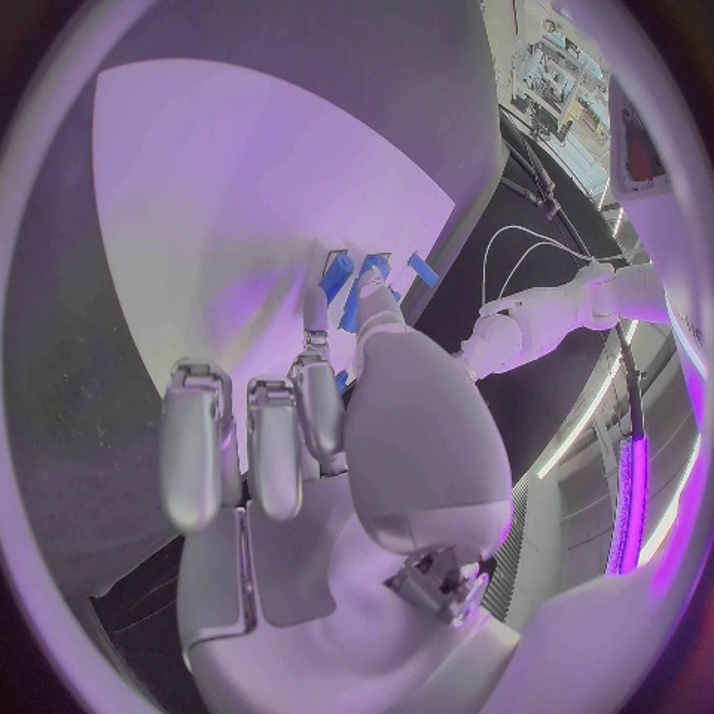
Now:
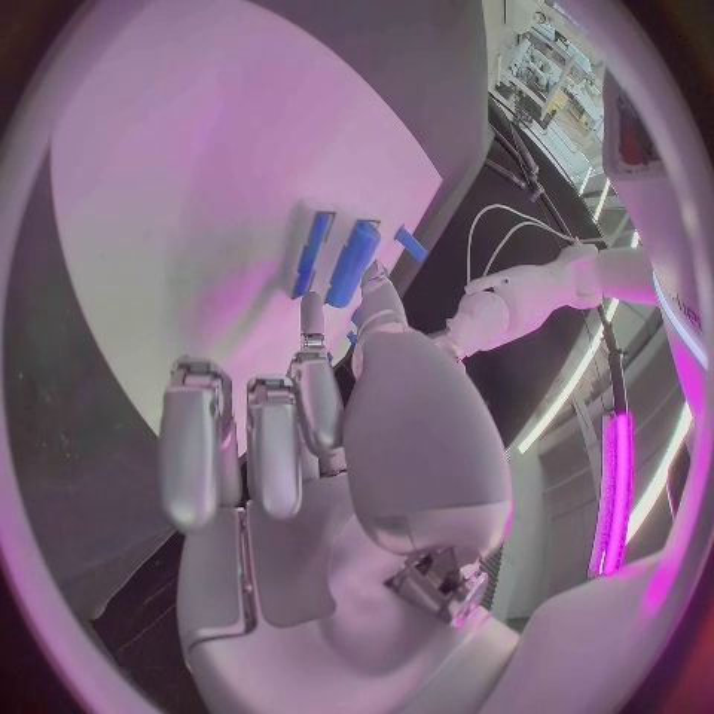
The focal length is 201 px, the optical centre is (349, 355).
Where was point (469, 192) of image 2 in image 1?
[484, 214]
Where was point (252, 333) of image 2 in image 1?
[271, 353]
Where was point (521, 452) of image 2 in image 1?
[539, 478]
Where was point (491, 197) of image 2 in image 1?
[507, 217]
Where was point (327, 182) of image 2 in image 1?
[339, 220]
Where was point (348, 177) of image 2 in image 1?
[358, 215]
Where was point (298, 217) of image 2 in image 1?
[313, 255]
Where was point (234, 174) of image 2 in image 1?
[256, 220]
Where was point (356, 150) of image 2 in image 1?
[364, 190]
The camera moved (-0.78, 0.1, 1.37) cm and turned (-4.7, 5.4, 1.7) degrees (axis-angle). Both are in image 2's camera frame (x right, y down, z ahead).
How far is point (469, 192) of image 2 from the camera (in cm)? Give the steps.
In image 1: (484, 214)
Lens distortion: too large to triangulate
Depth by eye ≈ 53.7 cm
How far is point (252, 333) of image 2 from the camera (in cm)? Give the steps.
In image 1: (271, 353)
Lens distortion: too large to triangulate
Depth by eye ≈ 14.5 cm
